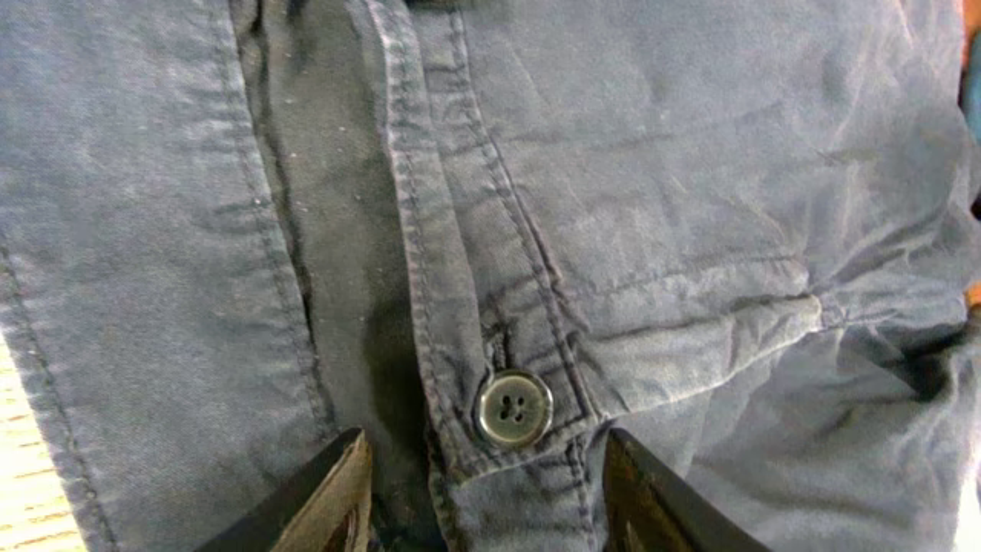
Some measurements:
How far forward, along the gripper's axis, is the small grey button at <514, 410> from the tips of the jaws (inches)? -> roughly 0.6 in
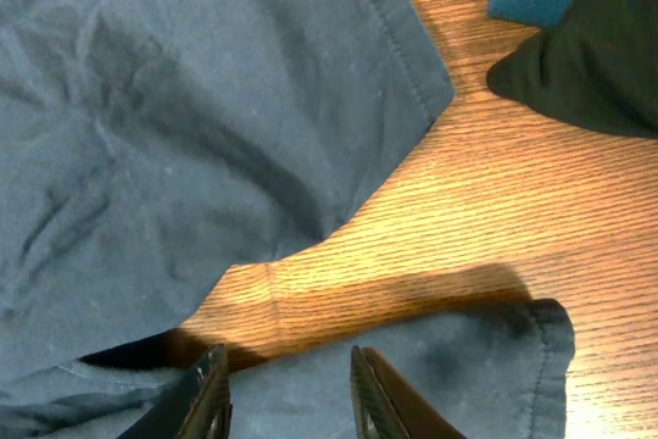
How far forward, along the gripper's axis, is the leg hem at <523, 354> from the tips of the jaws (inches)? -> roughly 2.0 in
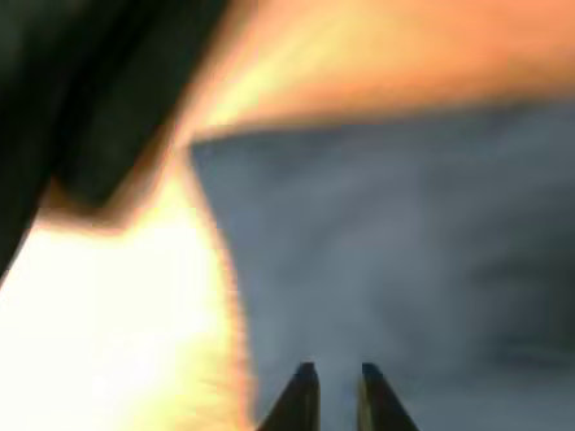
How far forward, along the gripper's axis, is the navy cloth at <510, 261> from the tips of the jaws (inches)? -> roughly 2.6 in
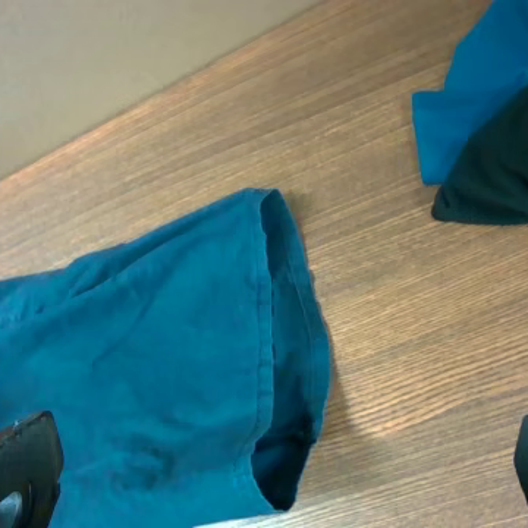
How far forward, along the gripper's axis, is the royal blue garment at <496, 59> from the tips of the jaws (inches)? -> roughly 12.7 in
